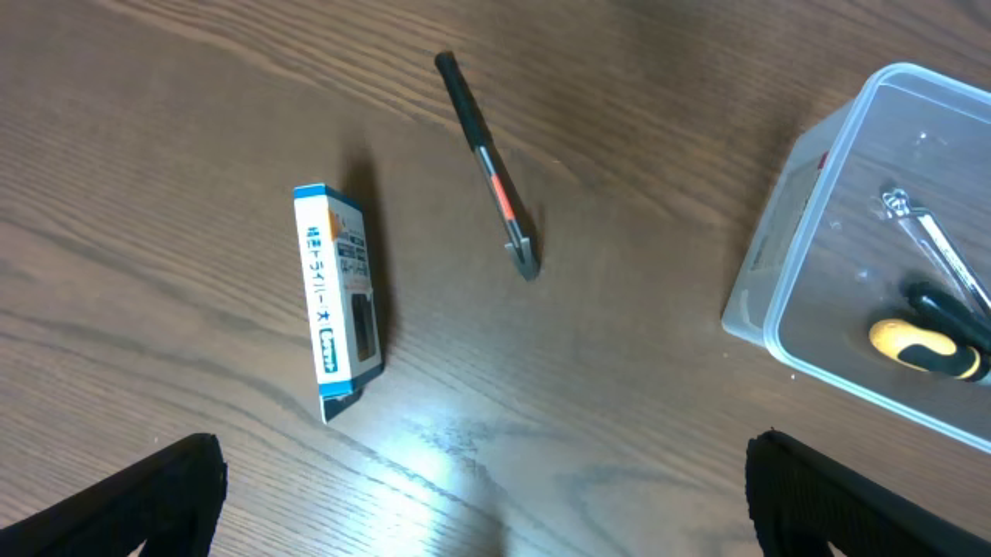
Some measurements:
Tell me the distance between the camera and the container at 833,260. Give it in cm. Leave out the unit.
37.6
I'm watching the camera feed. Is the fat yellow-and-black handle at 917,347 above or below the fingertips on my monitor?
Above
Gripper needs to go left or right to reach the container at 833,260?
right
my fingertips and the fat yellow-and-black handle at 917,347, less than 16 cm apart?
No
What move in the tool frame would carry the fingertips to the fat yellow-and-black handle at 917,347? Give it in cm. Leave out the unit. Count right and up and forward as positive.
(28.6, -11.9, 21.5)
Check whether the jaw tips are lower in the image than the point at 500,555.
No
